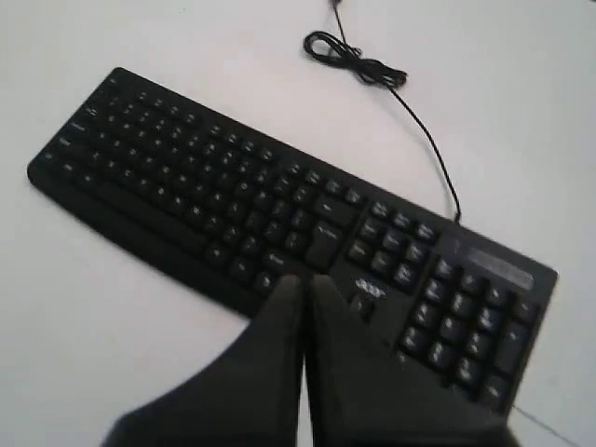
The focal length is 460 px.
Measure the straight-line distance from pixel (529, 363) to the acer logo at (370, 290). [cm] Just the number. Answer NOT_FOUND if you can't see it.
12.3
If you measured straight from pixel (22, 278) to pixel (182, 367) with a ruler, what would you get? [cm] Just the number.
16.4
